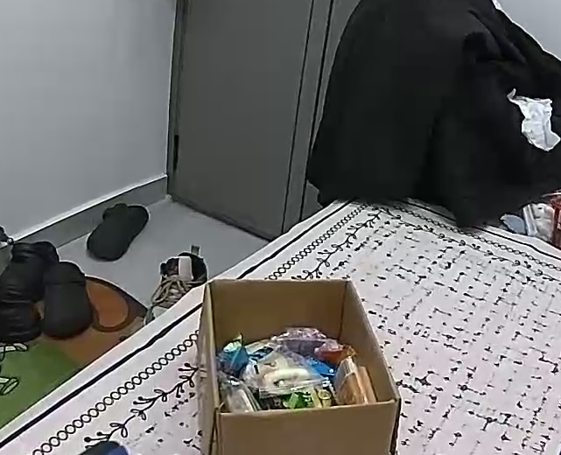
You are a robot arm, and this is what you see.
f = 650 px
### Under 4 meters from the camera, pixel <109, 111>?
Yes

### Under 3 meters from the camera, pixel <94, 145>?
Yes

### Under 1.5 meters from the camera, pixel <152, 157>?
No

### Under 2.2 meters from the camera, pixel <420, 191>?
Yes

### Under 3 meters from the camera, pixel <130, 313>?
Yes

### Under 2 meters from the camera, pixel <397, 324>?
Yes

